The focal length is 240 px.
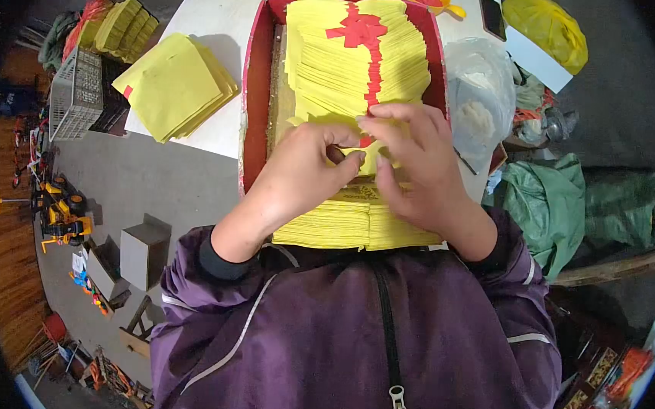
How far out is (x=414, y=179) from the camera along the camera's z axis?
198 mm

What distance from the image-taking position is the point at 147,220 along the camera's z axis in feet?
3.632

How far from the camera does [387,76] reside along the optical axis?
0.250m

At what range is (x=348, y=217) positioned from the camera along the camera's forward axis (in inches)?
10.63

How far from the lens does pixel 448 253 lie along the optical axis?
275mm

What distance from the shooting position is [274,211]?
193 mm

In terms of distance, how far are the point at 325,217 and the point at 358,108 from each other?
5.33 inches

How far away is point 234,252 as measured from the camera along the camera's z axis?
20.6 cm

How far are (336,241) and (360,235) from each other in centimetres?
2.9

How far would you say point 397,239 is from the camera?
10.69 inches

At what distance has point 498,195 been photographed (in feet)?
2.680

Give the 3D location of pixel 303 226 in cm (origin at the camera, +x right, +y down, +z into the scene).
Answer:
(-2.7, 2.5, 27.0)

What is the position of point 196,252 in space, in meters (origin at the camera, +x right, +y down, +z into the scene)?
(-0.143, 0.052, 0.223)

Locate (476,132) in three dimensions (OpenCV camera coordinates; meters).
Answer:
(0.293, -0.144, 0.380)
